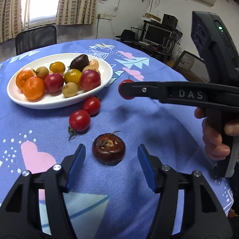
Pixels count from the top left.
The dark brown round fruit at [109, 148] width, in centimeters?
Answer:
The physical width of the dark brown round fruit at [109, 148] comes out to 4.0 cm.
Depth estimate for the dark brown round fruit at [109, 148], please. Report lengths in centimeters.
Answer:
The camera sees the dark brown round fruit at [109, 148] at a depth of 12.3 cm.
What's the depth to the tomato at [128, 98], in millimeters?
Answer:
The camera sees the tomato at [128, 98] at a depth of 141 mm.
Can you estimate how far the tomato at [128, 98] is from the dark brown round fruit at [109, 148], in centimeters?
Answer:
The distance separating the dark brown round fruit at [109, 148] and the tomato at [128, 98] is roughly 6.7 cm.
